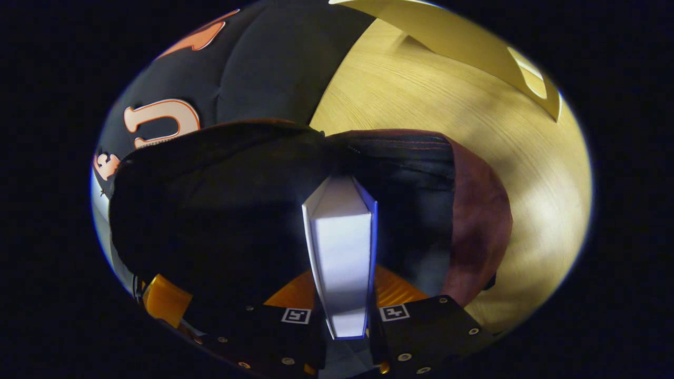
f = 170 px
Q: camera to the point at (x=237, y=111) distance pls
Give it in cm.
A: 37.7cm
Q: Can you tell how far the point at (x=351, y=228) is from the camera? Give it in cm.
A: 7.9cm
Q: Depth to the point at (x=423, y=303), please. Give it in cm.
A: 6.1cm
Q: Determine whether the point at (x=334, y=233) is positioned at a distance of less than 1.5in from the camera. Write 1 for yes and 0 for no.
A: 0
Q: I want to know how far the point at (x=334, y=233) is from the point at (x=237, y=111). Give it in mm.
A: 513mm
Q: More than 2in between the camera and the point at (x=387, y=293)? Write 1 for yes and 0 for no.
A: 1
